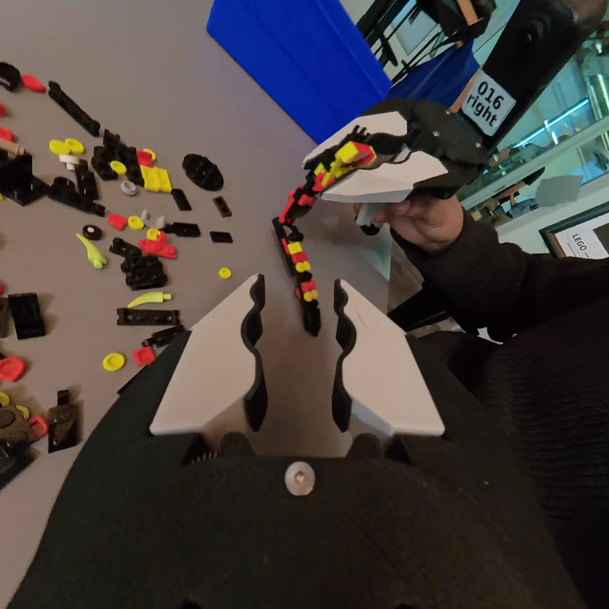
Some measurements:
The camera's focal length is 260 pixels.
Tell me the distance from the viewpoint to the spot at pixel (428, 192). 186 mm.
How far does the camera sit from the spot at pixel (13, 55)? 141 mm.
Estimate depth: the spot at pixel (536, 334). 263 mm.
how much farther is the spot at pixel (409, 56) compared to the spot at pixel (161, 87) 4255 mm.
